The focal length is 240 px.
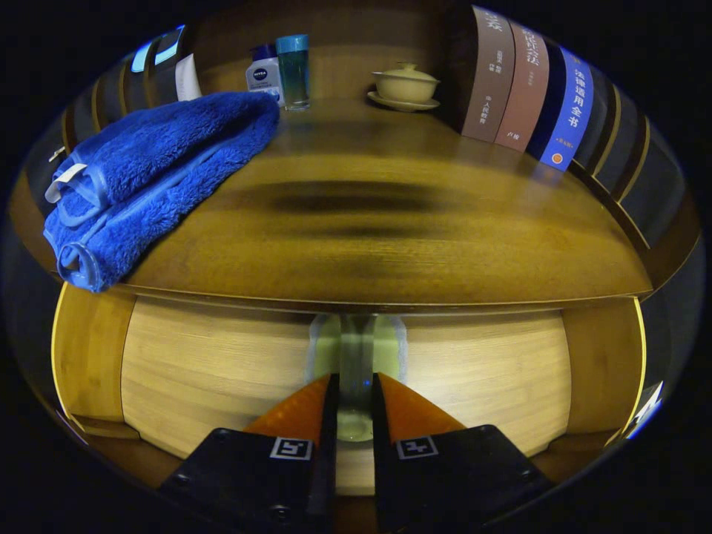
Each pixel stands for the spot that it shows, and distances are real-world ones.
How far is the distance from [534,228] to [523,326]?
0.443 feet

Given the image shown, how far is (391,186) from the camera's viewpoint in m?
0.123

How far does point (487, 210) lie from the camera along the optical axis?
115 mm

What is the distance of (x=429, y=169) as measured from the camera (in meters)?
0.137

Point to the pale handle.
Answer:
(355,348)

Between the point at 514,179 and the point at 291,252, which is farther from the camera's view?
the point at 514,179

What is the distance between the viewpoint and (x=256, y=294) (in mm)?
84

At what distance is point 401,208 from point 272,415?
0.126m

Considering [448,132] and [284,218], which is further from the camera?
[448,132]

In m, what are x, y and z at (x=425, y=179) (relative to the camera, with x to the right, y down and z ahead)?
(0.040, -0.058, 0.129)

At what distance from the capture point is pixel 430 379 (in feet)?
0.534

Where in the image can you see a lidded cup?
(406, 83)

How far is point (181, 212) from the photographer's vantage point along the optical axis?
101 millimetres

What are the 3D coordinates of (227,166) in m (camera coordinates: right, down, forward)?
(-0.080, -0.073, 0.124)

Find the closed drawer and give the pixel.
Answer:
(209, 371)

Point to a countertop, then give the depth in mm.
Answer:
(394, 222), 106 mm

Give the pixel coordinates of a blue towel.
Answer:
(158,170)

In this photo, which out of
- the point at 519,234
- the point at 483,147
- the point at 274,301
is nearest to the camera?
the point at 274,301

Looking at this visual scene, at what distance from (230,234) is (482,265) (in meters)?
0.113

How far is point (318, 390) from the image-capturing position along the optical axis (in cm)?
11.5

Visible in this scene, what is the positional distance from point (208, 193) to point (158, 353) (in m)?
0.184

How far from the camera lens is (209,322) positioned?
18.1cm
